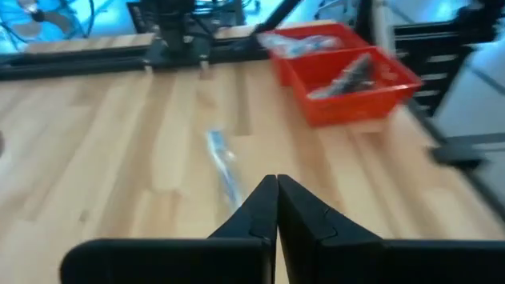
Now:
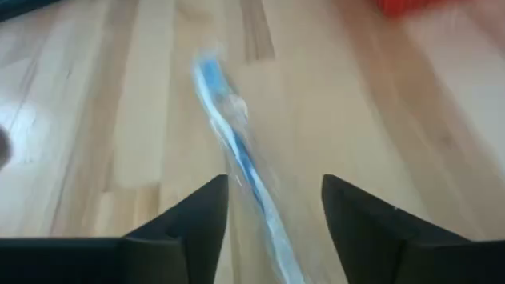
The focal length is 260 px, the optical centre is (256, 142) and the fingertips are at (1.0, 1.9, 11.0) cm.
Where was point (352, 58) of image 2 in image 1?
[290, 143]
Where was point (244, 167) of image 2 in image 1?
[230, 185]
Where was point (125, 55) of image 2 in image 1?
[161, 117]
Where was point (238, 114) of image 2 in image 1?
[230, 161]
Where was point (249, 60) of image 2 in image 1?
[238, 135]
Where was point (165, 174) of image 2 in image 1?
[183, 184]
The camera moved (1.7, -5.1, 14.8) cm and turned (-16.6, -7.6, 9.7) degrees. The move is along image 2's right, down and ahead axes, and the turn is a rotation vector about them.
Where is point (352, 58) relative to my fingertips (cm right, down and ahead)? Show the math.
Match in image 1: (290, 143)
Lens distortion: small
Without the rotation = (290, 143) rotated by (16.6, 7.6, -9.7) degrees = (321, 55)
Shift in x = 321 - 352 = -31 px
Pixels from centre = 321 - 256 = 65 px
Depth = (focal length * move right - pixels from centre * move ahead) / shift = (260 * 1.7 - 65 * 14.8) / (-31) = (442 - 962) / (-31) = -520 / (-31) = 16.8 cm
Right of the camera = (x - centre x) * depth / focal length = (352 - 256) * 16.8 / 260 = 6.2 cm
Down from the camera = (y - centre y) * depth / focal length = (58 - 142) * 16.8 / 260 = -5.4 cm
From the fingertips = (right, down, depth) - fingertips = (6.2, -5.4, 16.8) - (1.0, 1.9, 11.0) = (5.2, -7.3, 5.8) cm
Would the fingertips close on that exact spot? no
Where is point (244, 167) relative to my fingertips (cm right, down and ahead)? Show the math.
Match in image 1: (230, 185)
Lens distortion: small
Without the rotation = (230, 185) rotated by (16.6, 7.6, -9.7) degrees = (266, 110)
Shift in y = 110 - 167 = -57 px
Pixels from centre = 110 - 142 = -32 px
Depth = (focal length * move down - pixels from centre * move ahead) / shift = (260 * (-5.1) - (-32) * 14.8) / (-57) = (-1326 - (-473.6)) / (-57) = -852.4 / (-57) = 15.0 cm
Right of the camera = (x - centre x) * depth / focal length = (244 - 256) * 15.0 / 260 = -0.7 cm
Down from the camera = (y - centre y) * depth / focal length = (167 - 142) * 15.0 / 260 = 1.4 cm
From the fingertips = (right, down, depth) - fingertips = (-0.7, 1.4, 15.0) - (1.0, 1.9, 11.0) = (-1.7, -0.5, 4.0) cm
Would the fingertips close on that exact spot? no
